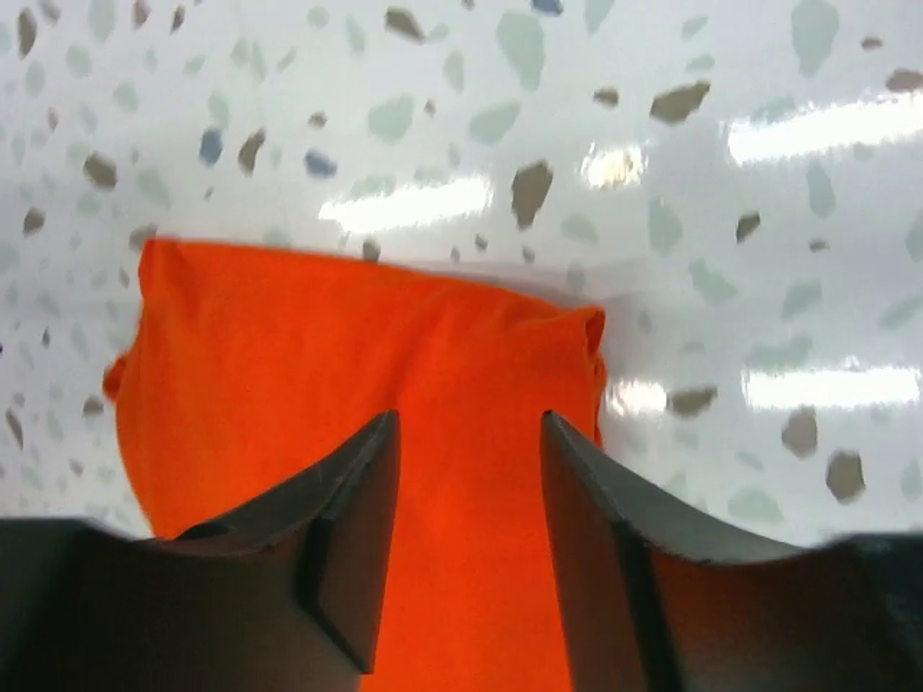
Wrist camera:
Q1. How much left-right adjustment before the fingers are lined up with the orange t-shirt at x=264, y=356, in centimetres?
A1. 8.8 cm to the left

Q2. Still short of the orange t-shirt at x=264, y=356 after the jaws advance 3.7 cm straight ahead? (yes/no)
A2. Yes

